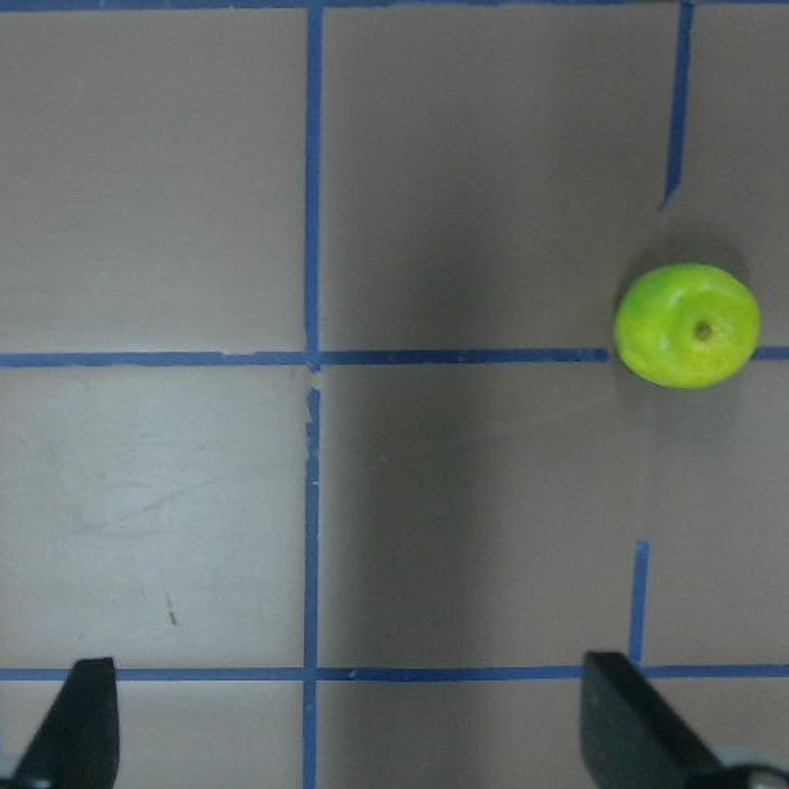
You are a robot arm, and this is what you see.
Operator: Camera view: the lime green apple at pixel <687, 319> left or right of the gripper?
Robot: Hmm, right.
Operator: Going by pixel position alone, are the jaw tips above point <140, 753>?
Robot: Yes.
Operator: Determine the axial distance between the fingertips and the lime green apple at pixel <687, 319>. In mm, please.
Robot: 315 mm ahead.
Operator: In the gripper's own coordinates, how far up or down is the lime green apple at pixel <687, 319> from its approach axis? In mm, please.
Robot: It's 70 mm up.
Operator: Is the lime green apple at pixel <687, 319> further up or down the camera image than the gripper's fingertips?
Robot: In the camera image, the lime green apple at pixel <687, 319> appears further up.
